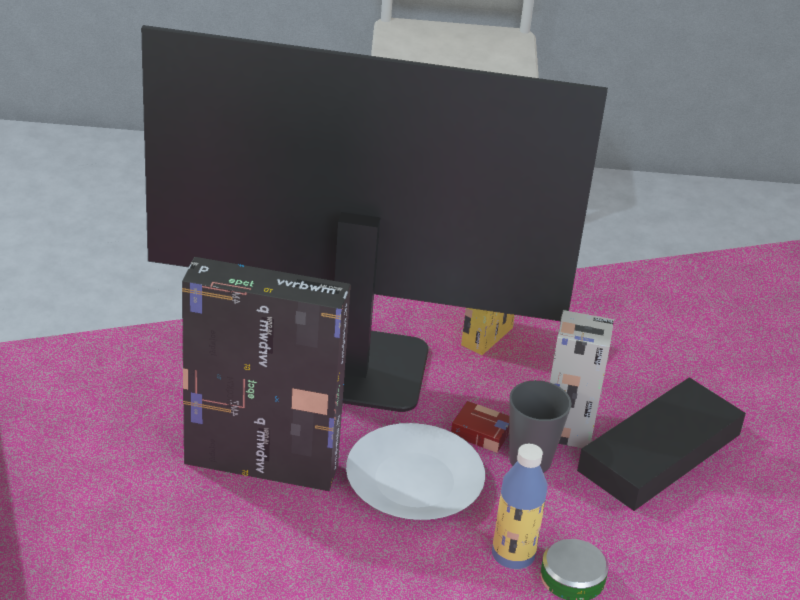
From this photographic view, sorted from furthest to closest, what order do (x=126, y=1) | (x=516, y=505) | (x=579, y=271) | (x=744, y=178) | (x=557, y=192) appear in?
(x=744, y=178)
(x=126, y=1)
(x=579, y=271)
(x=557, y=192)
(x=516, y=505)

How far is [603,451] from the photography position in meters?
2.192

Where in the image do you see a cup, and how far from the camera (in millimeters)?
(537, 418), 2226 millimeters

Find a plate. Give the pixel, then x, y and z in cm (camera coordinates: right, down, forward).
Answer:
[415,471], at (2.1, 23.7, 219.0)

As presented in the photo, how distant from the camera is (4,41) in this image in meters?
4.466

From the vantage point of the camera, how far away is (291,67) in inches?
81.50

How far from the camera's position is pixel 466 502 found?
2126mm

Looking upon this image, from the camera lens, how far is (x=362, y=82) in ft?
6.786

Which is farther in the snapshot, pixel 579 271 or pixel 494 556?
pixel 579 271

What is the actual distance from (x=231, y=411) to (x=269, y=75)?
17.58 inches

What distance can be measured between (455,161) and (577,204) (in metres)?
0.175

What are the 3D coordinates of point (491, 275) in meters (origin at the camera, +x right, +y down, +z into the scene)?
(0.129, -0.034, 2.223)

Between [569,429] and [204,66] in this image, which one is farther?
[569,429]

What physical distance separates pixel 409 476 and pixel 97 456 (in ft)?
1.409

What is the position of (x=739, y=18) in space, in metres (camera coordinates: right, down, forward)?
(0.933, -0.773, 4.347)

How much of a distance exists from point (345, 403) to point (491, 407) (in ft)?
0.702

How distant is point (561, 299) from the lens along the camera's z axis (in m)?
2.231

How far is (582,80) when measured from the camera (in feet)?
14.695

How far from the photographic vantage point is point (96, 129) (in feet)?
15.145
